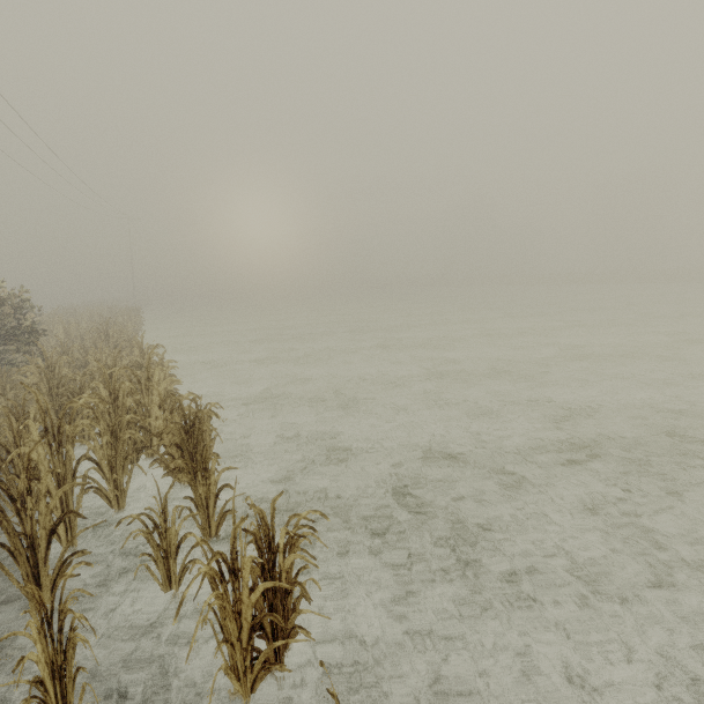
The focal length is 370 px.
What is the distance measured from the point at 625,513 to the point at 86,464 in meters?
8.62

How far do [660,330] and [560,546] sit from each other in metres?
17.5

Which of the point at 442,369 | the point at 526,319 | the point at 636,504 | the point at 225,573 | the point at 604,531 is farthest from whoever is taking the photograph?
the point at 526,319

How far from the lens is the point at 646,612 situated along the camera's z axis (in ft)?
11.2

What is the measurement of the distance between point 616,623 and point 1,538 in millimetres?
7035

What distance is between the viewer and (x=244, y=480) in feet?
19.9

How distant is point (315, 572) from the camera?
161 inches

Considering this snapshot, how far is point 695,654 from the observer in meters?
3.03

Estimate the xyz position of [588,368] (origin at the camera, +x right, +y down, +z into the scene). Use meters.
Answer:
(7.33, 0.50, 11.32)

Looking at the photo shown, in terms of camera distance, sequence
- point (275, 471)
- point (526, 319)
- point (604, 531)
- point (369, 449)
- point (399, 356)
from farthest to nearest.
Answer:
1. point (526, 319)
2. point (399, 356)
3. point (369, 449)
4. point (275, 471)
5. point (604, 531)

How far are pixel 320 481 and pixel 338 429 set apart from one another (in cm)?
201

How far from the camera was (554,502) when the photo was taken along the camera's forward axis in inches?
199

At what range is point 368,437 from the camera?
7.38 meters

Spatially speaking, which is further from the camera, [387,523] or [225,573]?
[387,523]

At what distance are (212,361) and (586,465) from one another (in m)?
13.6

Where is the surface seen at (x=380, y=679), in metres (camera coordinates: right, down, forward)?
(0.23, 2.62, 3.00)

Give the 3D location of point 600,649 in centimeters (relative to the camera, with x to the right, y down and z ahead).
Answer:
(209, 250, 313)

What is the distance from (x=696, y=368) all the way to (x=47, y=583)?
1495 centimetres

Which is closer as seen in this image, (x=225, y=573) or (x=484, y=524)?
(x=225, y=573)

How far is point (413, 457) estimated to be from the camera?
6.50m

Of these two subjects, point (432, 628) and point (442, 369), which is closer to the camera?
point (432, 628)
